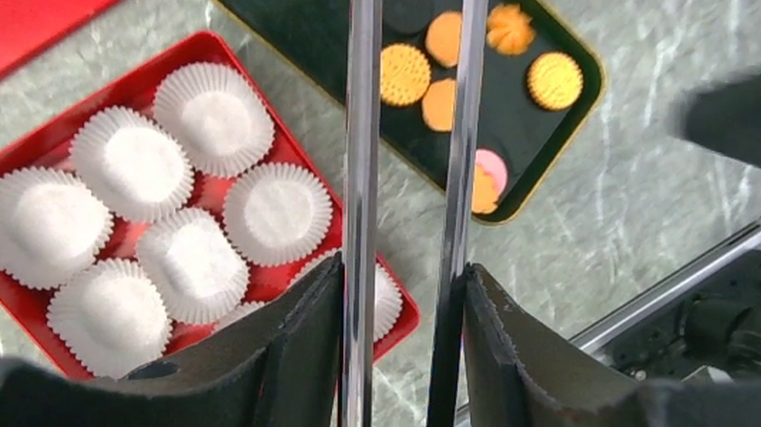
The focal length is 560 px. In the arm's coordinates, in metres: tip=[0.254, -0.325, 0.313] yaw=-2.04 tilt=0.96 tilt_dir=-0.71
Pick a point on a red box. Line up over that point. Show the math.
Red box: at (44, 148)
Going straight down, the gripper lands at: (404, 271)
Offset right in the image ≈ -0.166 m
Offset up in the image ≈ 0.060 m
Image right, in the arm's axes = (cos(yaw), sin(yaw)) = (cos(-2.04), sin(-2.04)) = (-0.452, -0.892)
Image up, in the arm's axes = (-sin(yaw), cos(yaw)) = (0.892, -0.452)
Move = offset right * image right + offset up * image up = -0.166 * (-0.452, -0.892) + 0.060 * (0.892, -0.452) = (0.129, 0.121) m
New position = tip + move = (0.254, -0.325) + (0.129, 0.121) = (0.383, -0.204) m
Length of the move = sqrt(0.129^2 + 0.121^2) = 0.177 m
Lined up already (within 0.02 m)? 0.177 >= 0.02, so no
